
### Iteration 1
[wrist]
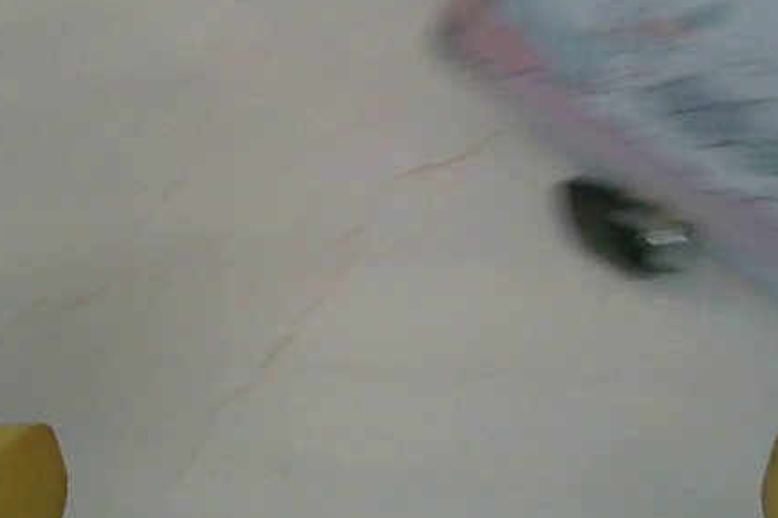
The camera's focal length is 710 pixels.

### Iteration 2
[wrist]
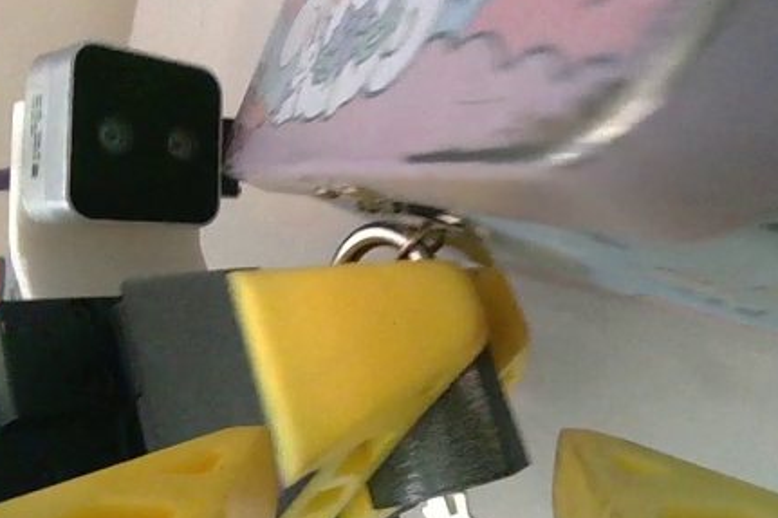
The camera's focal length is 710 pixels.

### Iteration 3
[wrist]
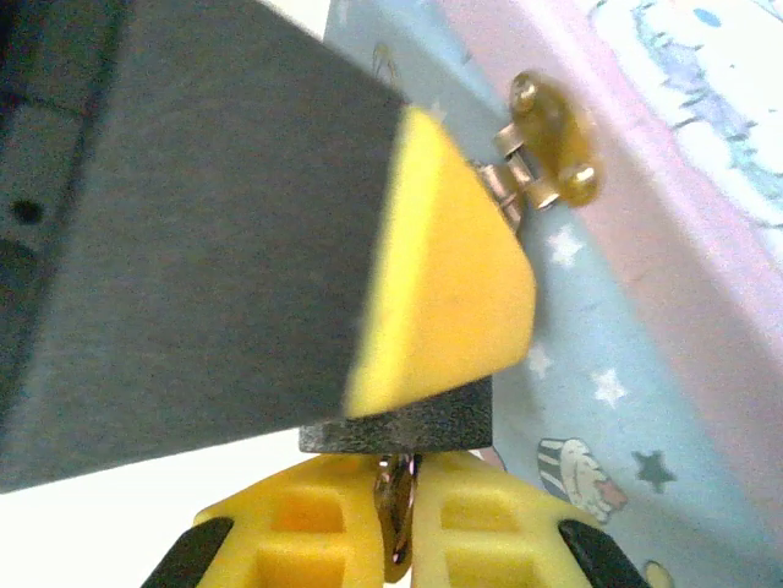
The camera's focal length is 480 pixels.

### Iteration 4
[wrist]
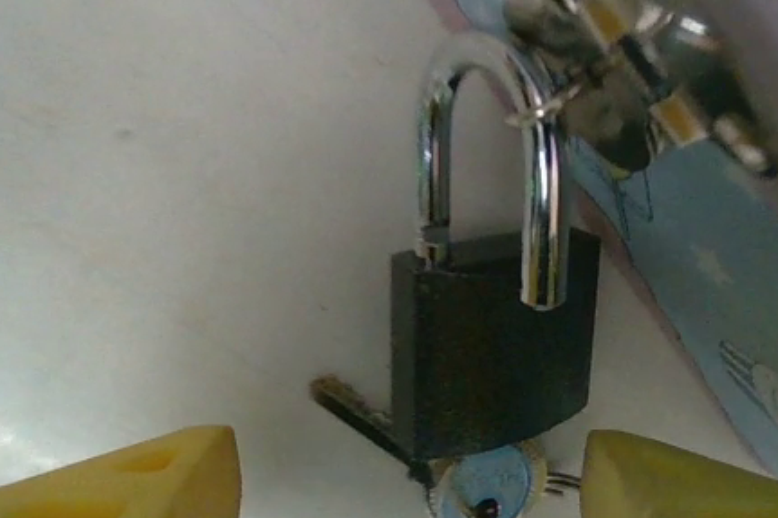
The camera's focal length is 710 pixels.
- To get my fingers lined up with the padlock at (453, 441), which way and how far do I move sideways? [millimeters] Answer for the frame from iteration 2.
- 6 millimeters right.
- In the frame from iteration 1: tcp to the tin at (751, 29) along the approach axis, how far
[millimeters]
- 108 millimeters.
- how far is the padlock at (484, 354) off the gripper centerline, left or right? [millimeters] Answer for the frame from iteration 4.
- 10 millimeters right.
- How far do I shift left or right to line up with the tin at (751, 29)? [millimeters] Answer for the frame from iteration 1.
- 84 millimeters right.
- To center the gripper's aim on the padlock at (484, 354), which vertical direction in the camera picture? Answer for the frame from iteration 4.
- Up.
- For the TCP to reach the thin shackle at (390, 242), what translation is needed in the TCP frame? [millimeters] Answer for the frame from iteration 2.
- 4 millimeters left, then 9 millimeters up, then 44 millimeters forward.
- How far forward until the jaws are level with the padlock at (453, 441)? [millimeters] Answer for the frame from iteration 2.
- 17 millimeters.
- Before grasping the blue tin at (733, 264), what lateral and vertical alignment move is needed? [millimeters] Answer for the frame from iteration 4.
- 33 millimeters right, then 34 millimeters up.
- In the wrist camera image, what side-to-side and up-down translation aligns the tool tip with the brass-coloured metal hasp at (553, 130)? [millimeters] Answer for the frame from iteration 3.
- 25 millimeters right, then 61 millimeters up.
